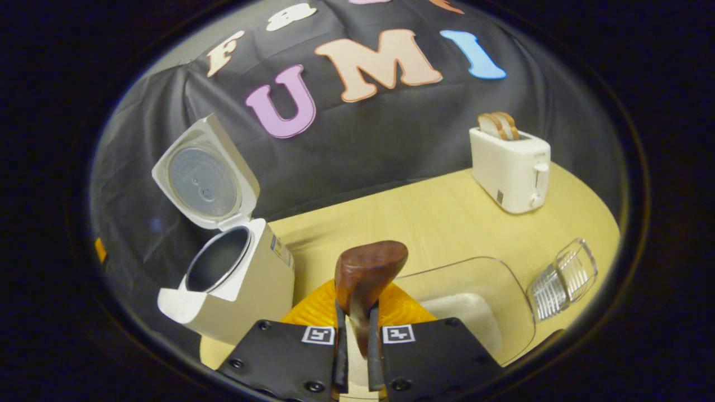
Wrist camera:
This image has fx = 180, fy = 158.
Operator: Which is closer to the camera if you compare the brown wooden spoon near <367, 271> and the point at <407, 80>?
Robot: The brown wooden spoon near <367, 271>
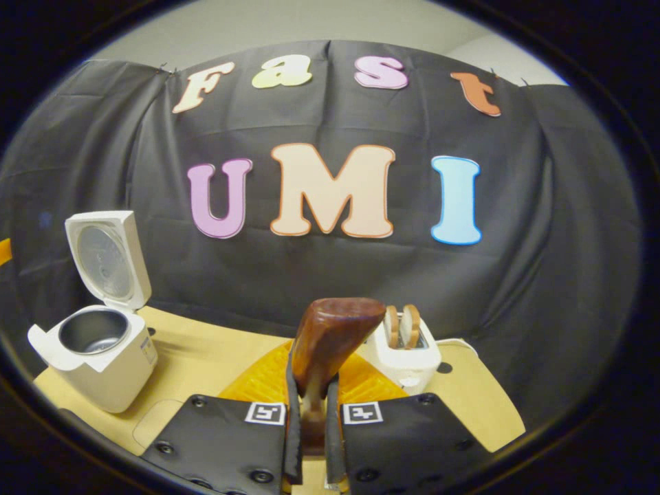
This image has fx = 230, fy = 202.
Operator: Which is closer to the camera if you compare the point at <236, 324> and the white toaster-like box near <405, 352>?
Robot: The white toaster-like box near <405, 352>
